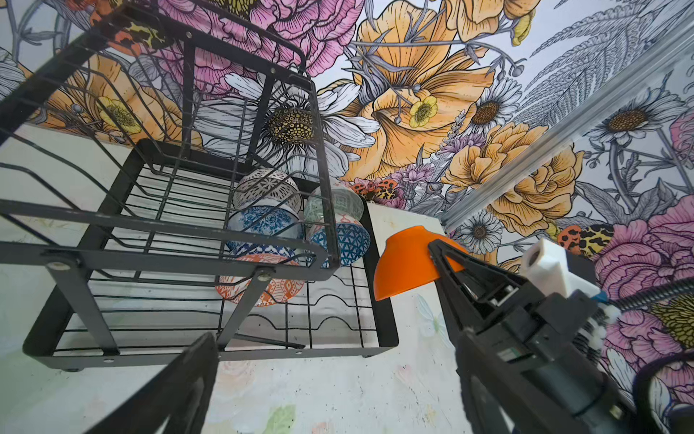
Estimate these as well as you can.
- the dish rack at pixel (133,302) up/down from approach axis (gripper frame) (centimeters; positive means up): -14.8
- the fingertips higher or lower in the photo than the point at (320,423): higher
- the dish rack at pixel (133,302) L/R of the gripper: left
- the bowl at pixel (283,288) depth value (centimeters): 37.5
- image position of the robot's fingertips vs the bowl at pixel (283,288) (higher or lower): lower
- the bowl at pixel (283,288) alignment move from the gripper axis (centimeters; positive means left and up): (8.1, -18.2)
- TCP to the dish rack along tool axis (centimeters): 16.7
